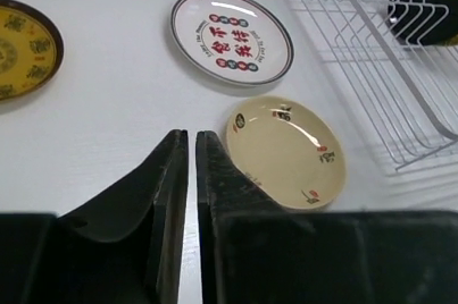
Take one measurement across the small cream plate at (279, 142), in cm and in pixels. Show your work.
Physical span ≈ 14.9 cm
Opposite edges: (239, 104), (333, 198)
Apparent span = √((333 - 239)² + (198 - 104)²) = 133 px
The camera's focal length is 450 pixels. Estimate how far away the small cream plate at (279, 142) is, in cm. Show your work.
Depth = focal length · physical span / apparent span = 450 · 14.9 / 133 = 50.4 cm
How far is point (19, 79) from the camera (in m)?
0.458
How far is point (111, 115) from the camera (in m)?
0.474
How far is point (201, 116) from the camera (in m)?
0.514
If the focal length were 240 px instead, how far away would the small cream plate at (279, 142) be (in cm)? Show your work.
Depth = focal length · physical span / apparent span = 240 · 14.9 / 133 = 26.9 cm
